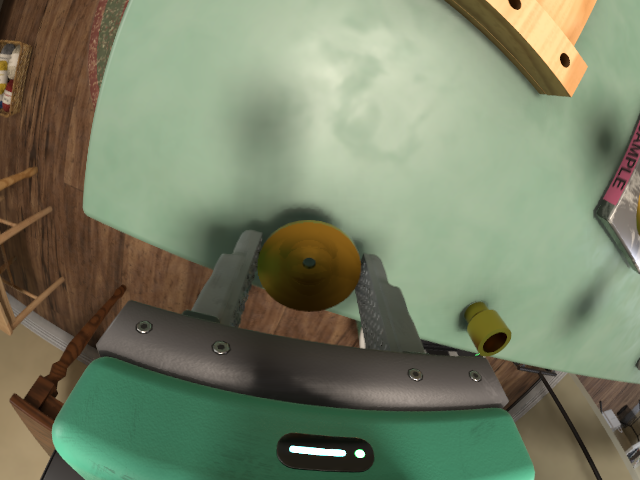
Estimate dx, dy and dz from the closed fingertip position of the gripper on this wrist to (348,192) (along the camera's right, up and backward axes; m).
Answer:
(0.023, 0.038, -0.014)

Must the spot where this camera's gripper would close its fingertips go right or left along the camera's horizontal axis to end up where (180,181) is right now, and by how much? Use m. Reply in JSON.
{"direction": "left", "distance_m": 0.082}

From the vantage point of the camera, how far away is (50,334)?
4.073 ft

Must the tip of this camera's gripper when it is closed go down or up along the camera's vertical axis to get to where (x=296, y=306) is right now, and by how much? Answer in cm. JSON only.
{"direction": "down", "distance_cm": 2.7}

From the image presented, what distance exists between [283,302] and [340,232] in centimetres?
5.2

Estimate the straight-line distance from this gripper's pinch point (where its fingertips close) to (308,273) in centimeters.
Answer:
0.8

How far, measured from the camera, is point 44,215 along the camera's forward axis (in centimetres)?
94.9

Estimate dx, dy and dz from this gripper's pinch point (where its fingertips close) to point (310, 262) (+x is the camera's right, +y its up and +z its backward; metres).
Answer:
(-0.001, -0.005, -0.035)

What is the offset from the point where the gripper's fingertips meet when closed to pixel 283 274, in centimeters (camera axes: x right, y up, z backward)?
(-1.4, -0.9, 0.1)

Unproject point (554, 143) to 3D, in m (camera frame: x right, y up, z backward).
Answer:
(0.166, 0.069, -0.162)

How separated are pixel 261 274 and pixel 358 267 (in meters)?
0.051

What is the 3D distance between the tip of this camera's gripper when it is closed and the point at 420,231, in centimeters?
7.7

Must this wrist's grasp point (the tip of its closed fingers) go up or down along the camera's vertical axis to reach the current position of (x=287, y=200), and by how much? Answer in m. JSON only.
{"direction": "up", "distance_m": 0.034}

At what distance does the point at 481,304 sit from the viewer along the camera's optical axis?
0.701 feet

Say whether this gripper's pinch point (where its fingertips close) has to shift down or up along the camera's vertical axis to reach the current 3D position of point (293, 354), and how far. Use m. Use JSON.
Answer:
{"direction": "down", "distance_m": 0.018}

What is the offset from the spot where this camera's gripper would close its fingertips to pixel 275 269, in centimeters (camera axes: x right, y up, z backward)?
(-1.8, -0.6, 0.4)

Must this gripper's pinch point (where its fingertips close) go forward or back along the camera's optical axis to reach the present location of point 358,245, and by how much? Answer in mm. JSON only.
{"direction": "forward", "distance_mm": 30}

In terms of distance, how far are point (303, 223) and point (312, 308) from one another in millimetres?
52

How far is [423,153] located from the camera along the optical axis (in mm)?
168

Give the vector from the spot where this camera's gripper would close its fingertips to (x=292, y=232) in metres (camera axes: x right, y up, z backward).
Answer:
(-0.008, 0.014, 0.015)
